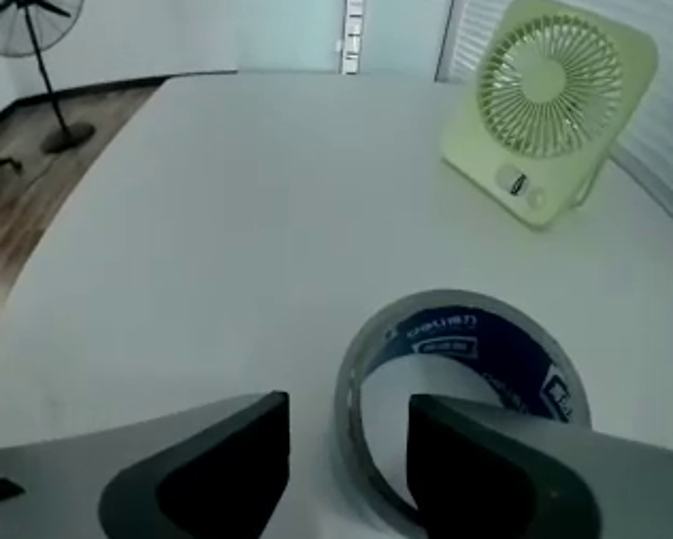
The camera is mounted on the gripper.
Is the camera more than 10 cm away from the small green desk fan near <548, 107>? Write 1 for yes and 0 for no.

1

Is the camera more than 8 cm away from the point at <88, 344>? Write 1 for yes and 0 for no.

1

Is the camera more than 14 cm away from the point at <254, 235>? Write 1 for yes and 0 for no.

1

